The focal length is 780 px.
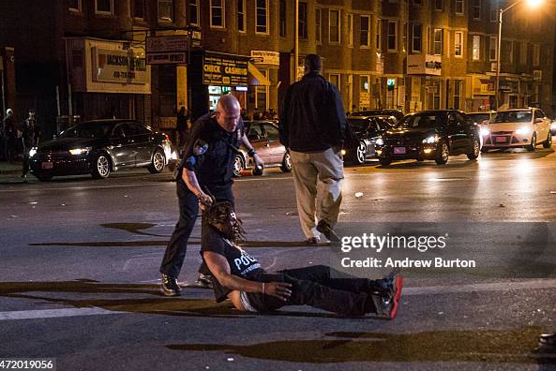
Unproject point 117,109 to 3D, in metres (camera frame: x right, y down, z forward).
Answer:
(-6.50, -3.10, 31.51)

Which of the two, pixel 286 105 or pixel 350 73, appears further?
pixel 350 73

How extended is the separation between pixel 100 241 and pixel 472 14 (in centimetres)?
5191

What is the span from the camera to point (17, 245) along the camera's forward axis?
30.8 ft

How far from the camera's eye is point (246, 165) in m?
20.6

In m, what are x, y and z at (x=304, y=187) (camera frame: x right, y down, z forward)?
(0.30, 0.03, 9.02)

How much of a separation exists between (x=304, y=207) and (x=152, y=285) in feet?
7.73

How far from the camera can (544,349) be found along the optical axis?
16.7 ft

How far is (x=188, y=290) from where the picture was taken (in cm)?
700

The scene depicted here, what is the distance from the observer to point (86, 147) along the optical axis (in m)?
20.0

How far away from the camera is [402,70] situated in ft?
165

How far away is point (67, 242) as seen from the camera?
378 inches

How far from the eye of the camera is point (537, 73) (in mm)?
63873

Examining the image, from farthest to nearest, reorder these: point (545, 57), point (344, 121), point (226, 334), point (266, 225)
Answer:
point (545, 57), point (266, 225), point (344, 121), point (226, 334)

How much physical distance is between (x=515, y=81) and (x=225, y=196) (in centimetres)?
5847

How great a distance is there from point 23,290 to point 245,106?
31.1 m

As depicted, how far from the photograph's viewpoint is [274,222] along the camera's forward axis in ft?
35.9

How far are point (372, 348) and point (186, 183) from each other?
7.44 ft

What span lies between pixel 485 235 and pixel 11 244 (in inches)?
226

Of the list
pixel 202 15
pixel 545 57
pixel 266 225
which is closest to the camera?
pixel 266 225

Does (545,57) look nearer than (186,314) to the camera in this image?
No

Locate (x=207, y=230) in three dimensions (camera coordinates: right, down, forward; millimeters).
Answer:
(-543, 351, 6000)

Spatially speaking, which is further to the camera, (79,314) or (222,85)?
(222,85)
